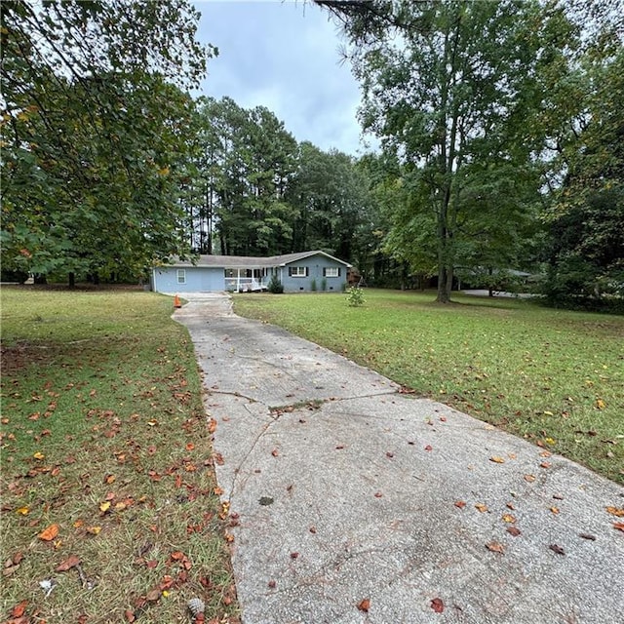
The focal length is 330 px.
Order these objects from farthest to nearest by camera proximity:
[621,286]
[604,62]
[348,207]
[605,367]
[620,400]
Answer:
[348,207] > [621,286] > [604,62] > [605,367] > [620,400]

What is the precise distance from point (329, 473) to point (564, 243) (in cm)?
1877

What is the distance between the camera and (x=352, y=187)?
117ft

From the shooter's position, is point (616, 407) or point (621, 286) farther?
point (621, 286)

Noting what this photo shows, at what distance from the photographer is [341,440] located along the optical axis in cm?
316

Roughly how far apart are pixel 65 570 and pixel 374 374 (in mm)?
4168

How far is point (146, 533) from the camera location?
2004 millimetres

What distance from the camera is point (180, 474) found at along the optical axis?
2.61 metres

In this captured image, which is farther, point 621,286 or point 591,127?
point 621,286

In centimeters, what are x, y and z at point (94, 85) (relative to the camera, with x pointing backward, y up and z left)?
(-463, 317, 305)

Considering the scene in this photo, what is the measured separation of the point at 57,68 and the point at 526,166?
1687 centimetres

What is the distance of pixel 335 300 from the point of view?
63.4ft

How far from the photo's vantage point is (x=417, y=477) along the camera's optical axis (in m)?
2.58

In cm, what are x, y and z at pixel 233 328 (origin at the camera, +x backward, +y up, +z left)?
(-944, -46, 224)

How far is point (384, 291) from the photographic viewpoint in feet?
102

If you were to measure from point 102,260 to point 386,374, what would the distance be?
18.5ft

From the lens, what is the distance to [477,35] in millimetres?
13961

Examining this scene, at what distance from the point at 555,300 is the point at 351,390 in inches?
698

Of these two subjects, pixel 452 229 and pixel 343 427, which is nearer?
pixel 343 427

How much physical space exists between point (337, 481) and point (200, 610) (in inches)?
48.2

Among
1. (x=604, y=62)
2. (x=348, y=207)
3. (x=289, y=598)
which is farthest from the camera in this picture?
(x=348, y=207)

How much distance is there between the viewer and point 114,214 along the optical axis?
16.5ft

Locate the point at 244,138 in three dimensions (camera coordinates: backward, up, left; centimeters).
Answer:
(-3531, 1845, 722)
